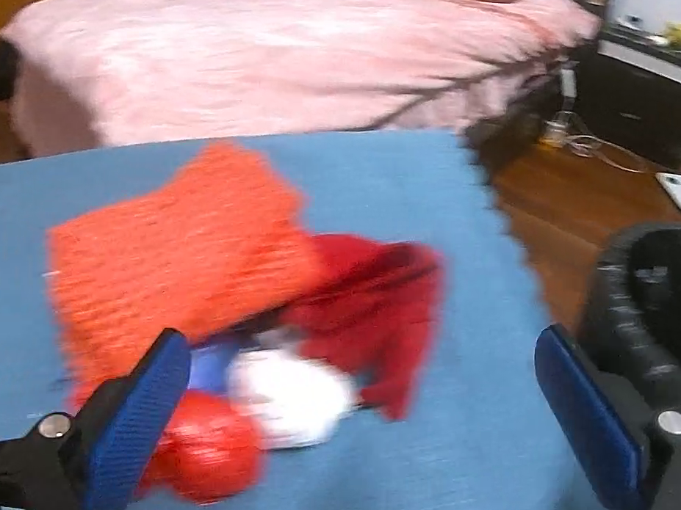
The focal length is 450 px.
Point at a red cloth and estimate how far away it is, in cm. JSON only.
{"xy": [368, 317], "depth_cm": 22.0}
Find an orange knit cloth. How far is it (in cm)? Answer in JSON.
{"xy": [209, 251], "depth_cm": 21.1}
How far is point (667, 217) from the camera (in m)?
1.28
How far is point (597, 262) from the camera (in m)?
0.30
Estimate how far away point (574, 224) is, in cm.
123.0
